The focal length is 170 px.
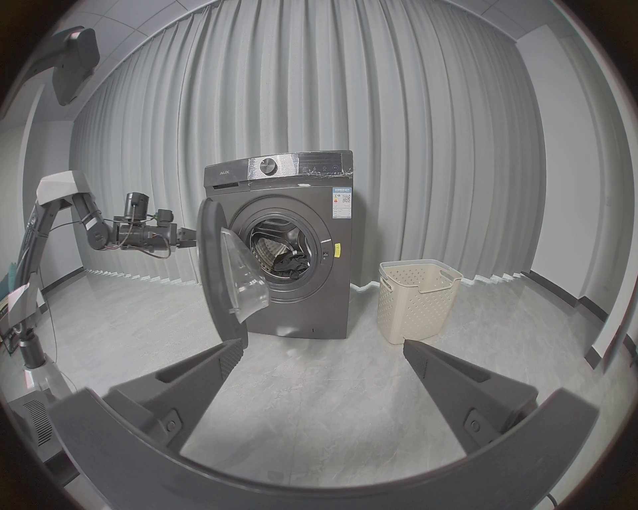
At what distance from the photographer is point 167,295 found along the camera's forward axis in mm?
1170

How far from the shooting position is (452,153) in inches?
36.31

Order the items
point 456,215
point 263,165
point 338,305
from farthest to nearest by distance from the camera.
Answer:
1. point 456,215
2. point 338,305
3. point 263,165

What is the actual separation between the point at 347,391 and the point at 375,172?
1.209 meters

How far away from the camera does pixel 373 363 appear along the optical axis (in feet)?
2.196

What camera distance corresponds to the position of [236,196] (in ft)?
2.000

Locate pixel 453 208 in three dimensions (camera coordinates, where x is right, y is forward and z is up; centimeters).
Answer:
(100.3, 107.6, 34.9)

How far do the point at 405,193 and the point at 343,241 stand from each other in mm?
755

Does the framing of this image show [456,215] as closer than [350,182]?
No

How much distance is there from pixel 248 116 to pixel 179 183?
72.0cm

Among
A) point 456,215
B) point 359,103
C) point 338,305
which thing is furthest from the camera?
point 456,215

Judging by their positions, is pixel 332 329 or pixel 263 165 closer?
pixel 263 165

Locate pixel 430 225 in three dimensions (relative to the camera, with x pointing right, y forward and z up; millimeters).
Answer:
(821, 1133, 215)

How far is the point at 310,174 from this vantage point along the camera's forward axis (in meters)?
0.557

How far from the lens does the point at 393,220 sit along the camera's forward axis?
3.737 feet

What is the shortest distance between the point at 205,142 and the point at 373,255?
1504 mm

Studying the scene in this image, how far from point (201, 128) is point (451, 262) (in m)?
2.202

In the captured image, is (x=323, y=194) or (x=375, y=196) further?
(x=375, y=196)

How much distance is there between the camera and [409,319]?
0.696 m

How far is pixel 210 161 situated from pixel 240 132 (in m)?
0.317

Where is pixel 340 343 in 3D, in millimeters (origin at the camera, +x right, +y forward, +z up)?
(102, 797, -445)

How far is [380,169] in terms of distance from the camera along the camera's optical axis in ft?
3.453

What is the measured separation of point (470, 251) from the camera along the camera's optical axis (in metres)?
1.160
